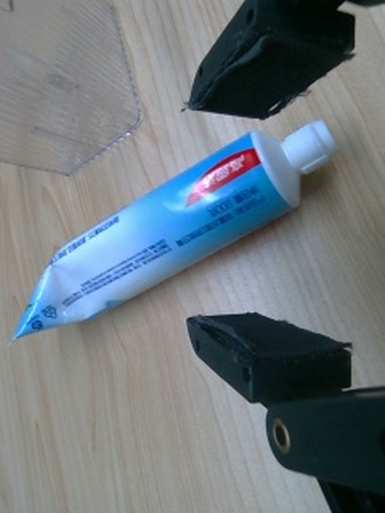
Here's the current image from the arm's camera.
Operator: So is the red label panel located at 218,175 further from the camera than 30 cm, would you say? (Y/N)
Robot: N
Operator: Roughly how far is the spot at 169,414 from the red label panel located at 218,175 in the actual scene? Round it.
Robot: 13 cm
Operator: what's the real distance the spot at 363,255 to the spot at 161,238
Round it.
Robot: 9 cm
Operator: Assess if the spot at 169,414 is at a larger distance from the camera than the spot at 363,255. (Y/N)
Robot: Y
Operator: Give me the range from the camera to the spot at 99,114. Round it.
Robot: 20 cm
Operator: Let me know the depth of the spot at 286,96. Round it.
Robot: 9 cm
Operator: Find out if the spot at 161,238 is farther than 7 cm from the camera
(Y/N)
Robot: Y
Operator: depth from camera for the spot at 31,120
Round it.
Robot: 19 cm
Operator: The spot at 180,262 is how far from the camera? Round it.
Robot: 17 cm
